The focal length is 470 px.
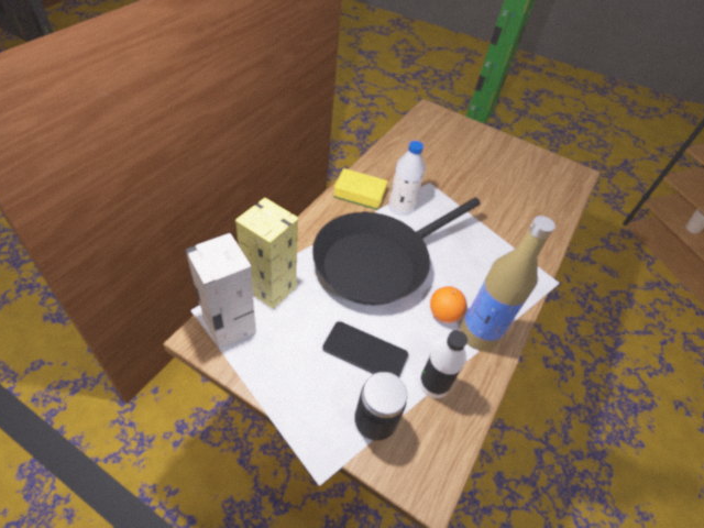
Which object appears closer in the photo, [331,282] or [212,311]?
[212,311]

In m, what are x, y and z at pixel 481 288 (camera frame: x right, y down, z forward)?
(0.220, 0.042, 0.802)

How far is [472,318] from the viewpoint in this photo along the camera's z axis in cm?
84.0

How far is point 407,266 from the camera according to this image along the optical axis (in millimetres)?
987

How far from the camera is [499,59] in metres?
2.305

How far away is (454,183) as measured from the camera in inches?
46.66

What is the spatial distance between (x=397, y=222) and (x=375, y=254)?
86 mm

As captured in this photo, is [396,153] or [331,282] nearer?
[331,282]

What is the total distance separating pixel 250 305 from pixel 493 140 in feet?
2.904

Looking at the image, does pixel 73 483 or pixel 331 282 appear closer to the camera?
pixel 73 483

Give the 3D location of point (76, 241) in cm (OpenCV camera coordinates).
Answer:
(-56.0, -4.6, 95.8)

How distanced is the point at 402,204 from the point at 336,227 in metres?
0.167

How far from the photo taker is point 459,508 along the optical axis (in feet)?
4.321

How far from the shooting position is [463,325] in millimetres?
880

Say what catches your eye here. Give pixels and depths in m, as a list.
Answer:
- sponge (360, 189): 1.079 m
- phone (364, 350): 0.845 m
- bottle (506, 289): 0.740 m

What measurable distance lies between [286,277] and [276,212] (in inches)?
5.39

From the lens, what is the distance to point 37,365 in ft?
4.770

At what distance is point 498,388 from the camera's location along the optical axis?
0.833 meters
